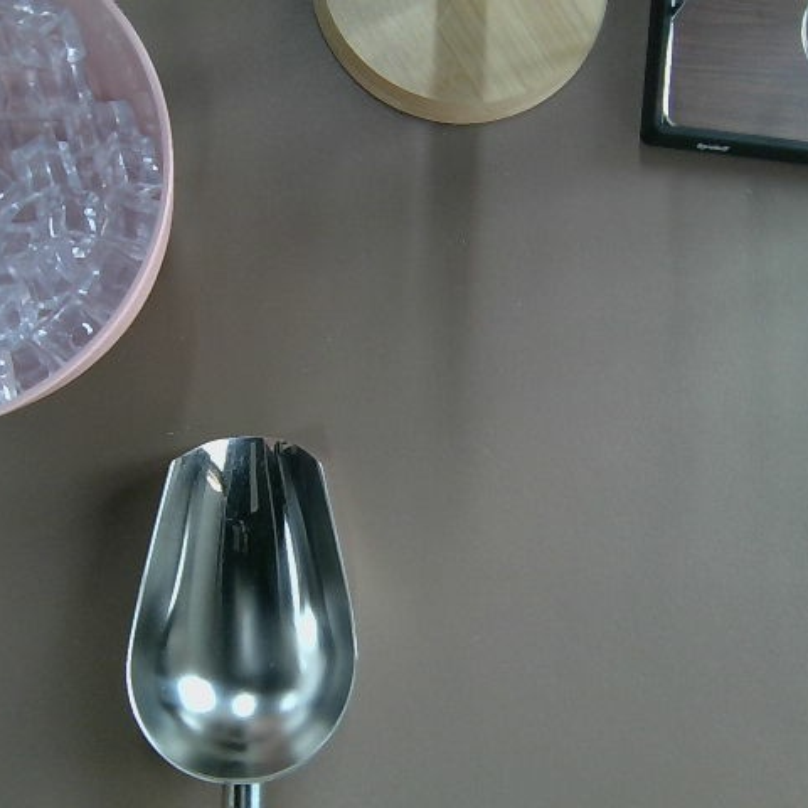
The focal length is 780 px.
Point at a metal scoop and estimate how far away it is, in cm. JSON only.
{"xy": [239, 657], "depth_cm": 34.2}
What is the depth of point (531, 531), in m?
0.378
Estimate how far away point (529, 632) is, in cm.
37.4
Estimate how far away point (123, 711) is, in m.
0.365
